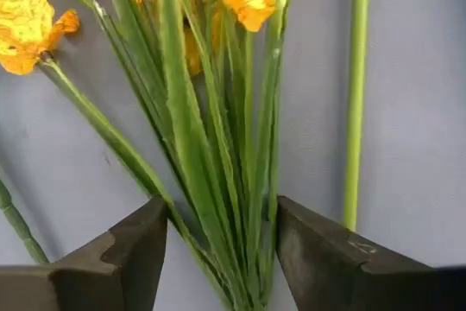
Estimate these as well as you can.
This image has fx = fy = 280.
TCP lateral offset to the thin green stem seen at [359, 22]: 0.041 m right
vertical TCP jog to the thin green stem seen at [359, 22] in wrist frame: 0.065 m up
